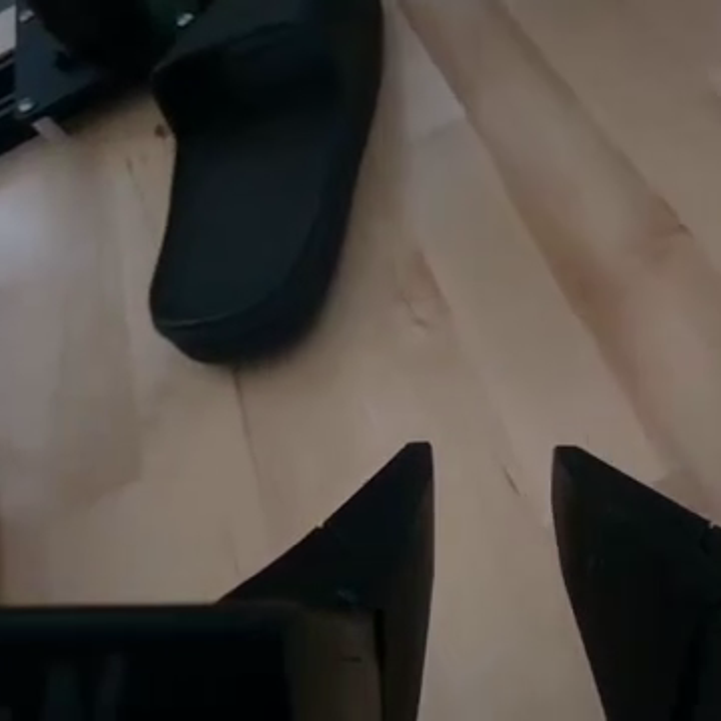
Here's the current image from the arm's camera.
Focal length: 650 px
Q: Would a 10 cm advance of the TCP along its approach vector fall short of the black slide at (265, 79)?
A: Yes
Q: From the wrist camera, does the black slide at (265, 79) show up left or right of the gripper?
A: Left
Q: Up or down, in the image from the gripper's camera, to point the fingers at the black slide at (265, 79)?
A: Up
